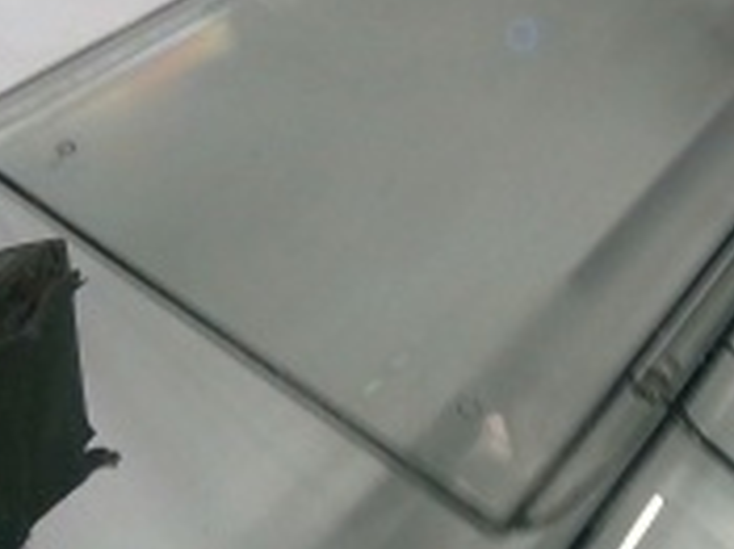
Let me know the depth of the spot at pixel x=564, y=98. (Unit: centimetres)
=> 21.2 centimetres
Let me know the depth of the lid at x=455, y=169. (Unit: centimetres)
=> 19.4 centimetres
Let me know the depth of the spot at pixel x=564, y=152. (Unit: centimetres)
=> 20.3 centimetres
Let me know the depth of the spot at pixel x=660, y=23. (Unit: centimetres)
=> 23.5 centimetres
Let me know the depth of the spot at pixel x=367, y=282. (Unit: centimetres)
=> 17.5 centimetres
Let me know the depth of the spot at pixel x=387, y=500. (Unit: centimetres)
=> 15.4 centimetres
